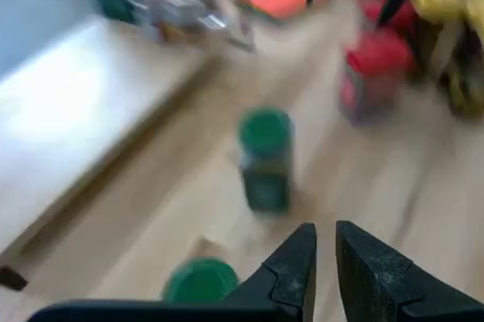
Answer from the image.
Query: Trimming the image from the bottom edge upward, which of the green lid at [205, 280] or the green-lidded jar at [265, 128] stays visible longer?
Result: the green-lidded jar
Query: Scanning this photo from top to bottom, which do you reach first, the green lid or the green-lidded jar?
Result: the green-lidded jar
